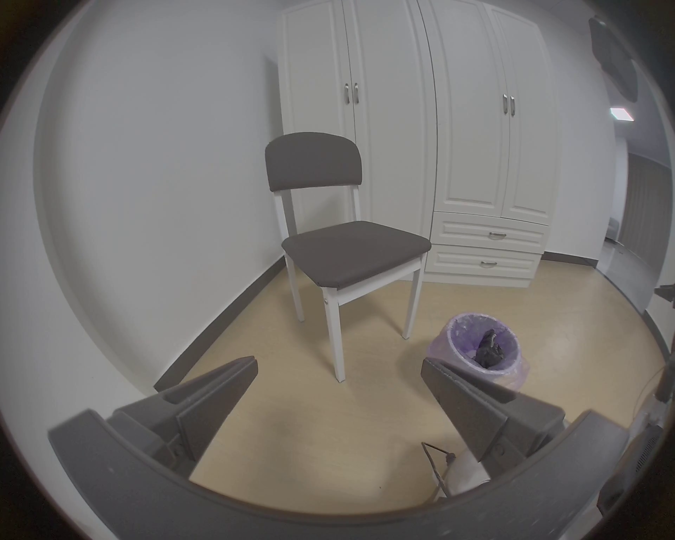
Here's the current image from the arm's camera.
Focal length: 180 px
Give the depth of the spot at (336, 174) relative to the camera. Estimated at 65.8 centimeters.
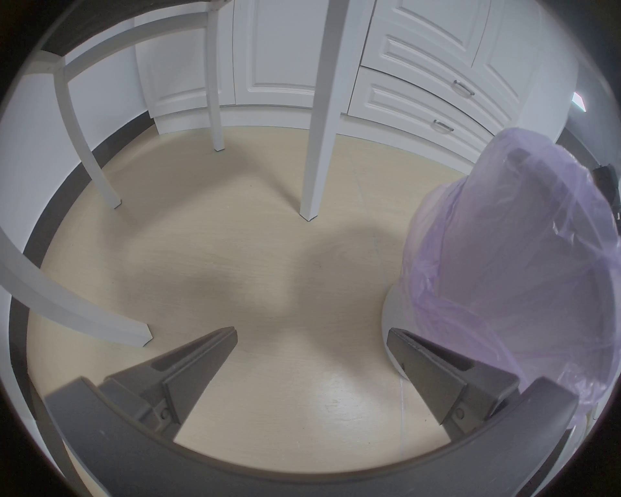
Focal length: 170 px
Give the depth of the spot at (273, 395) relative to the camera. Estimated at 15.8 centimeters.
